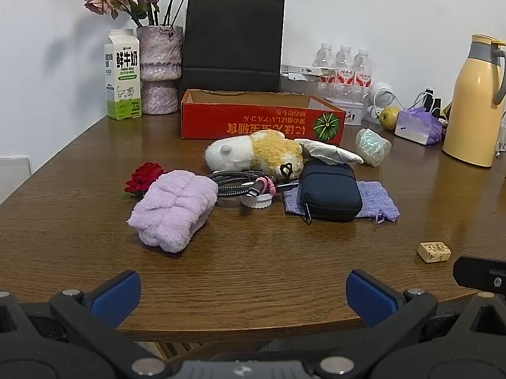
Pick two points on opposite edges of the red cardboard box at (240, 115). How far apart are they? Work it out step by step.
Physical size ≈ 32.4 cm
Opposite edges: (179, 114), (345, 118)
Size in the image = √((345 − 179)² + (118 − 114)²) = 166 px
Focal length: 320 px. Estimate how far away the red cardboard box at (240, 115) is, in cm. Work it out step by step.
Depth = focal length × physical size / size in the image = 320 × 32.4 / 166 = 62.5 cm
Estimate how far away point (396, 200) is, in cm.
40.6
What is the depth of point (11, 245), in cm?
26.2
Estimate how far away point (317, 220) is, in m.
0.348
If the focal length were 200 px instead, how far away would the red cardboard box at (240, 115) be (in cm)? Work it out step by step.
Depth = focal length × physical size / size in the image = 200 × 32.4 / 166 = 39.0 cm
